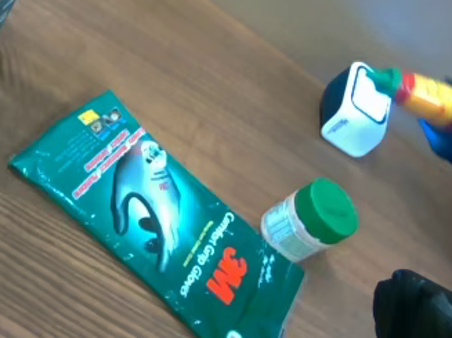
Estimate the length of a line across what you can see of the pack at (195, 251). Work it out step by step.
True size ≈ 29.0 cm
Edge pixels: (55, 124), (282, 330)
Apparent size = √((282 − 55)² + (330 − 124)²) = 307 px
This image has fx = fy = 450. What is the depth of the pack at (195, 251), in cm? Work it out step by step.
Distance = focal length × true size / apparent size = 450 × 29.0 / 307 = 42.5 cm
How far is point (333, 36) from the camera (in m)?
0.742
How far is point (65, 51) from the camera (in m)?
0.502
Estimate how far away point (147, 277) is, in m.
0.382
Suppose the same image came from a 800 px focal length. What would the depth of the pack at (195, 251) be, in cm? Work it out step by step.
Distance = focal length × true size / apparent size = 800 × 29.0 / 307 = 75.6 cm
